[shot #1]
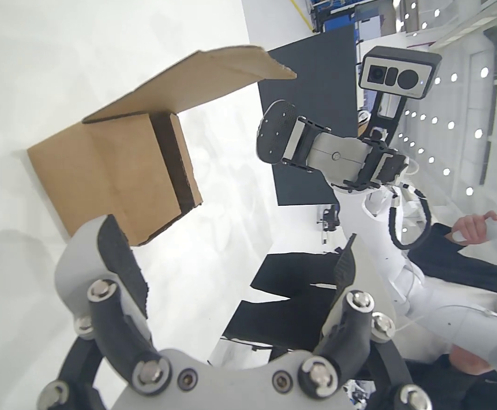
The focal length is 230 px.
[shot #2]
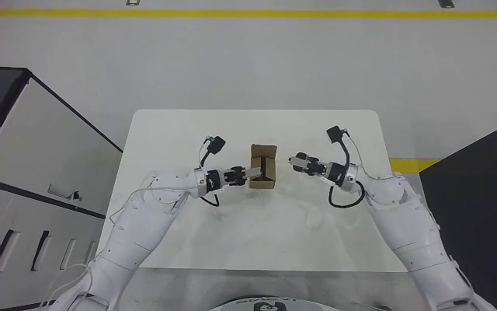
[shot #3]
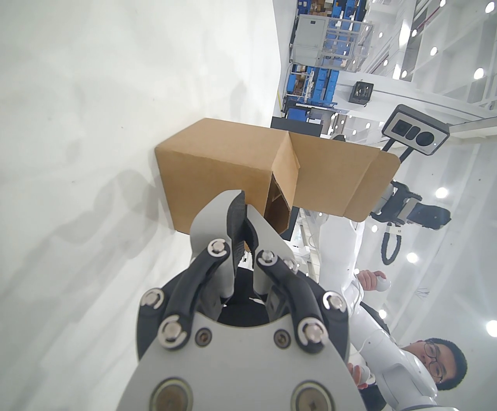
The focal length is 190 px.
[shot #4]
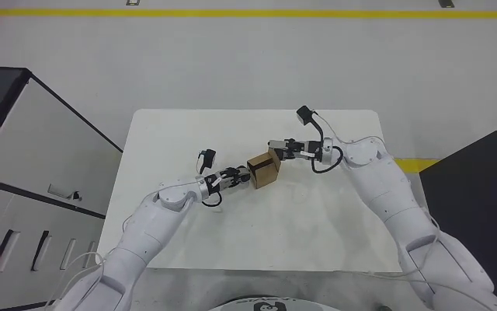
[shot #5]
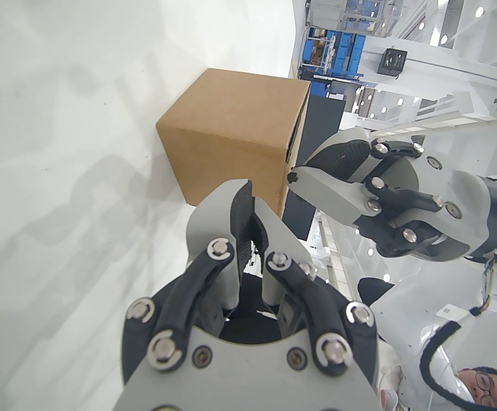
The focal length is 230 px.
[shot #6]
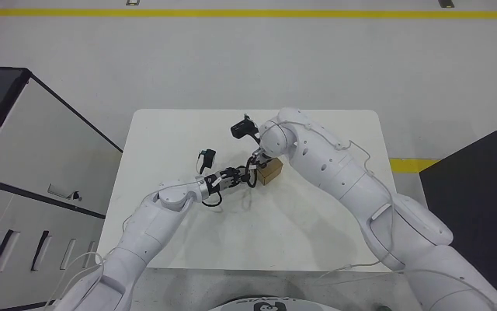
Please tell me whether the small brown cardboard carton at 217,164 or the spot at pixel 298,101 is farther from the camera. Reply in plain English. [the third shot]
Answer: That's the spot at pixel 298,101.
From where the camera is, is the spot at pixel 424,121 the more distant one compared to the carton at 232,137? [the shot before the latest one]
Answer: yes
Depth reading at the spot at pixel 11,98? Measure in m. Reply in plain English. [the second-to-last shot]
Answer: It's roughly 0.066 m from the lens.
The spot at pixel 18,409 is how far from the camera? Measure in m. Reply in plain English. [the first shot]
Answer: Roughly 0.122 m from the viewpoint.
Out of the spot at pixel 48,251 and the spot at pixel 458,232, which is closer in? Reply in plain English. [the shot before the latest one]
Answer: It looks like the spot at pixel 48,251 is nearer.
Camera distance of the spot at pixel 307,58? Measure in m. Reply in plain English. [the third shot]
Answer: Approximately 4.866 m.
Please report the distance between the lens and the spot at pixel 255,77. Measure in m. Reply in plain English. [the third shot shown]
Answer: I'd estimate 0.314 m.
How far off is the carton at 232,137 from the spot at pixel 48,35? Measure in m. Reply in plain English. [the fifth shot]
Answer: Approximately 0.086 m.
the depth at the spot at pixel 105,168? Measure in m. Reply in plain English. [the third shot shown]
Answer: That's 0.098 m.
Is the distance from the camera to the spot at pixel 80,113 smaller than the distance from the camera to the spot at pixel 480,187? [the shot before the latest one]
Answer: yes
